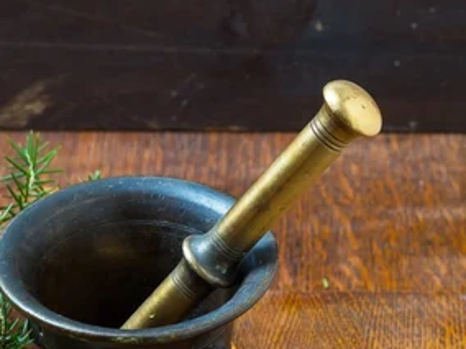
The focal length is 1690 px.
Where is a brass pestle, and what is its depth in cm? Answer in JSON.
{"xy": [260, 205], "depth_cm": 67.6}
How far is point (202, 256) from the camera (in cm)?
69.6
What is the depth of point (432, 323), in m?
0.893
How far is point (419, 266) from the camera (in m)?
0.941
